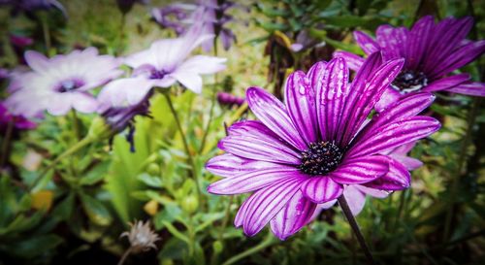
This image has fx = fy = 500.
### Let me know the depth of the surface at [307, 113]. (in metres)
about 0.138 m

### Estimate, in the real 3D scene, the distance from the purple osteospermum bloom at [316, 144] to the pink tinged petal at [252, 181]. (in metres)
about 0.026 m

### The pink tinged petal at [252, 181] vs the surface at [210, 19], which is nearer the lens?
the pink tinged petal at [252, 181]

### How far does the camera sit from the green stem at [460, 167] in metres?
about 0.196 m

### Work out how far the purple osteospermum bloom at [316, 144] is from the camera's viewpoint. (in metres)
about 0.141 m

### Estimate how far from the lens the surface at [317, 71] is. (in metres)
about 0.136 m

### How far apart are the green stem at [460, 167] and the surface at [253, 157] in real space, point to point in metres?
about 0.105 m

